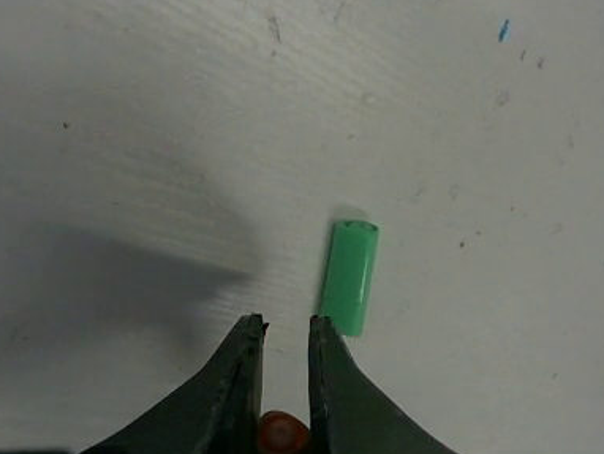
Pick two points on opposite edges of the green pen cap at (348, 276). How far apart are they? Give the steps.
True span ~ 1.2 cm
Opposite edges: (325, 272), (370, 281)
Apparent span = sqrt((370 - 325)**2 + (281 - 272)**2) = 46 px
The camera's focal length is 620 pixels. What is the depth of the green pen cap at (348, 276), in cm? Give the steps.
Distance = focal length * true span / apparent span = 620 * 1.2 / 46 = 16.2 cm
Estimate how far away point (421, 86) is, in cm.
16.5
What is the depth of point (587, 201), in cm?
21.0
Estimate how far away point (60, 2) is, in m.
0.122
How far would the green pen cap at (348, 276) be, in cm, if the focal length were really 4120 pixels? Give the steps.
Distance = focal length * true span / apparent span = 4120 * 1.2 / 46 = 107.5 cm
